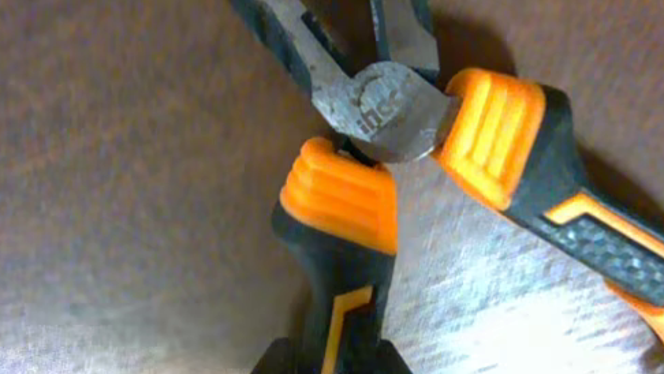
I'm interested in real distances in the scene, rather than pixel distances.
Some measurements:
The distance from pixel column 364, row 59 to pixel column 294, row 150 is 2.1 cm.
A straight line from pixel column 461, row 216 to pixel column 335, row 103 would be 4.0 cm long.
The distance from the camera to pixel column 335, row 103 is 6.5 cm.
A string stretched from pixel column 193, row 27 to pixel column 4, row 187 would measure 5.1 cm.
The distance from the camera to pixel column 294, row 150 is 8.5 cm.
The z-distance from the camera to pixel column 364, row 59 is 8.1 cm.
Looking through the camera, pixel column 384, row 253 is about 6.8 cm away.
